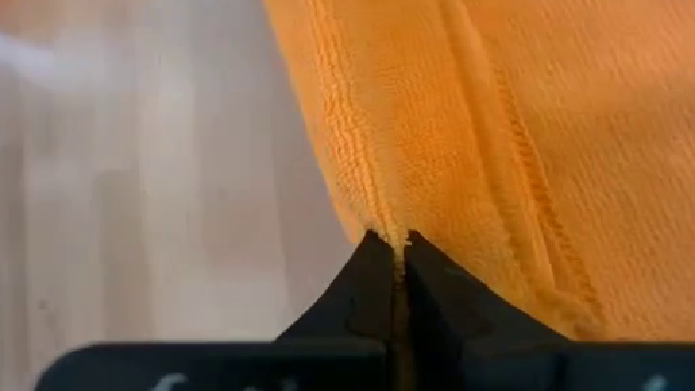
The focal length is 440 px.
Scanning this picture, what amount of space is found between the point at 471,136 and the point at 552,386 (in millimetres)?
100

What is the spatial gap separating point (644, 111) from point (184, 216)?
0.191m

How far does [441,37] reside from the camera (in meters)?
0.136

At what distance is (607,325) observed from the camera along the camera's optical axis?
0.109m

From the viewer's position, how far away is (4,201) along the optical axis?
1.064 ft

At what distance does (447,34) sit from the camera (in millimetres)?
135

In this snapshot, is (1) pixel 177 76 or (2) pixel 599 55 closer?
(2) pixel 599 55

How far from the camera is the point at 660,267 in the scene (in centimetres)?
10.6

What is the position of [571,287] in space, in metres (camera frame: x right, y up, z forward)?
(0.058, -0.024, 0.113)

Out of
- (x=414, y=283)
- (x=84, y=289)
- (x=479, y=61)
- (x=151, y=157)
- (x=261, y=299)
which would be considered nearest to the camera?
(x=414, y=283)

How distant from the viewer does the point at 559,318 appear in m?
0.112

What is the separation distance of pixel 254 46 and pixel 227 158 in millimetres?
51

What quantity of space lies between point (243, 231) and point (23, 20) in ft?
0.842

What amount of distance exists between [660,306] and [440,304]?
0.072 metres

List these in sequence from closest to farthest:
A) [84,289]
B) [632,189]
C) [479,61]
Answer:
1. [632,189]
2. [479,61]
3. [84,289]

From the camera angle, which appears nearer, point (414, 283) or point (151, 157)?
point (414, 283)

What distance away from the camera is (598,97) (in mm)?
113

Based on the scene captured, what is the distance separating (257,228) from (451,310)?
0.433 ft

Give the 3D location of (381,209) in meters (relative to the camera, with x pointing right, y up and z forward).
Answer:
(0.009, -0.004, 0.111)

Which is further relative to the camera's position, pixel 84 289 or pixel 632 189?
pixel 84 289

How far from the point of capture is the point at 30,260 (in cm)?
30.4

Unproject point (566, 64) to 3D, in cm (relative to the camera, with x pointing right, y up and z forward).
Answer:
(6.1, 3.6, 11.8)

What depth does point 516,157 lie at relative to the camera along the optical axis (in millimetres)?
122
